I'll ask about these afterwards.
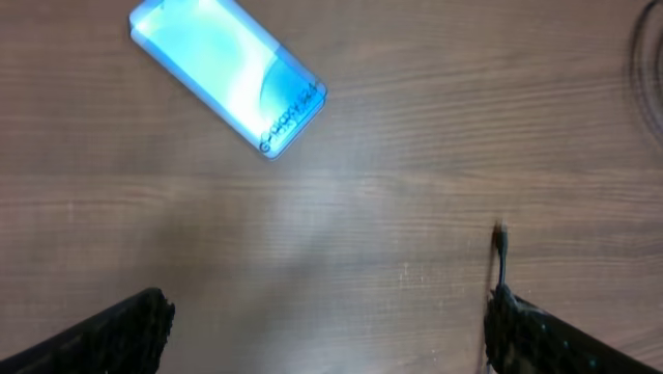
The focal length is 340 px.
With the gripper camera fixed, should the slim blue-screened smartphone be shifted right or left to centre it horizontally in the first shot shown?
right
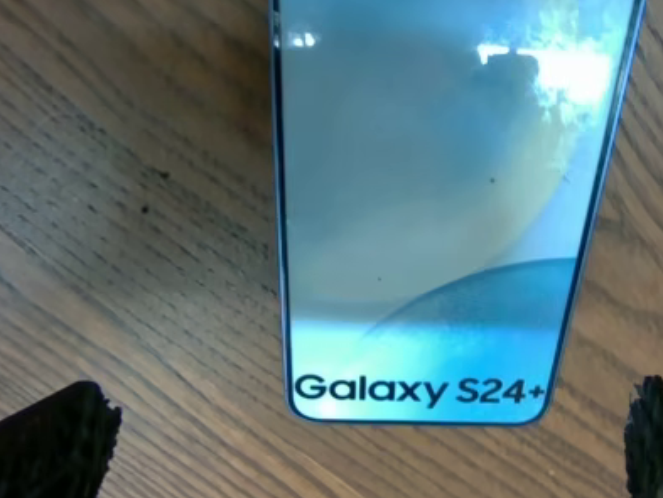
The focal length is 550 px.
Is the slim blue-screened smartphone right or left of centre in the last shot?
right
